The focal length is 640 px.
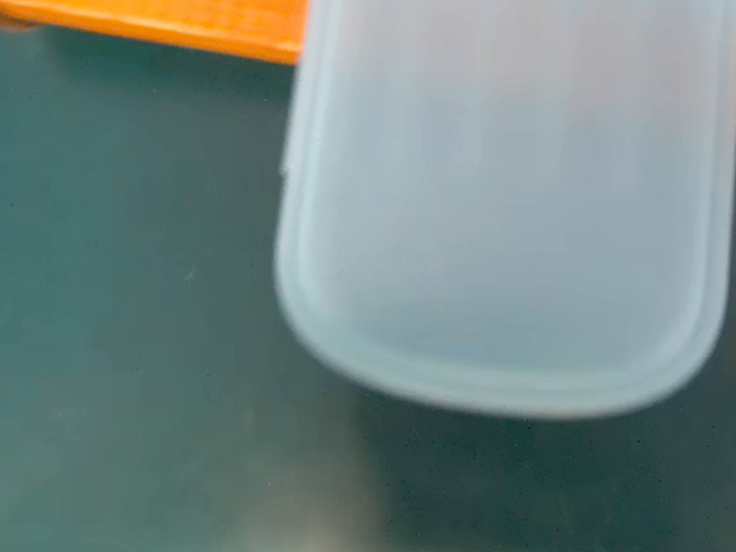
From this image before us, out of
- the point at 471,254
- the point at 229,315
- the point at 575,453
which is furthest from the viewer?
the point at 229,315

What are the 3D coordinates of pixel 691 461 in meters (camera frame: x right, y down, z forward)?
(0.071, 0.038, 0.128)

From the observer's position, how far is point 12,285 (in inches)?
6.60

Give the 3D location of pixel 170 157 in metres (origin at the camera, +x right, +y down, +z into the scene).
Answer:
(-0.045, -0.026, 0.163)

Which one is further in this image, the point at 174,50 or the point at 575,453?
the point at 174,50

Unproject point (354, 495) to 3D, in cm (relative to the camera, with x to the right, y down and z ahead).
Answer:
(-0.2, 4.6, 14.4)

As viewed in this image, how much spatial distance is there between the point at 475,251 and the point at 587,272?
1.8 cm

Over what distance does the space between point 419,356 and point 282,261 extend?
1.06 inches

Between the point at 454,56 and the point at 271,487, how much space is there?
96 mm

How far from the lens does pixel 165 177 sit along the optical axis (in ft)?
0.534

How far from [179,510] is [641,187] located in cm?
11.9

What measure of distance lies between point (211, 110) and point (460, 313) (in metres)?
0.091

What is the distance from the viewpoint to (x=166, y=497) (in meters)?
0.153

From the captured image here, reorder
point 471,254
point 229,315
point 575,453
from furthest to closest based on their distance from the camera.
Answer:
1. point 229,315
2. point 575,453
3. point 471,254

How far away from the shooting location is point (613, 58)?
10.1 cm

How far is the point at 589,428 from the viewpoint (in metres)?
0.134

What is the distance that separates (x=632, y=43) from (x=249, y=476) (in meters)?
0.116

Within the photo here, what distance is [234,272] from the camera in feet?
0.512

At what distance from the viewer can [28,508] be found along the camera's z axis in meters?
0.159

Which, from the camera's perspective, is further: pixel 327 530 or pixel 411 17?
pixel 327 530

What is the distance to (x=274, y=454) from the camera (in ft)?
0.488

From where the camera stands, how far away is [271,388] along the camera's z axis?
151 mm
